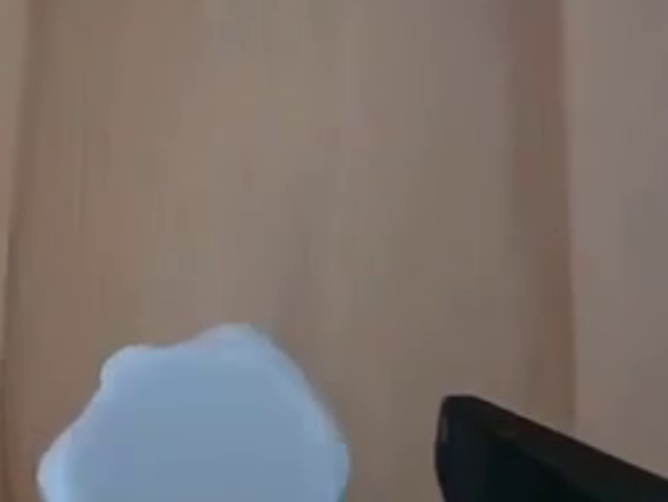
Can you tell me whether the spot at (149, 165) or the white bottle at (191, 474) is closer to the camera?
the white bottle at (191, 474)

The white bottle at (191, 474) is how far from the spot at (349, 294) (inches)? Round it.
~4in

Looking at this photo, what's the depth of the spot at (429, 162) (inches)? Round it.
~9in

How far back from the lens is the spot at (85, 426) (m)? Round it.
~0.12m

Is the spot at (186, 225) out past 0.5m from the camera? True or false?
false

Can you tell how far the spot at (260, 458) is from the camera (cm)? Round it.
~12cm

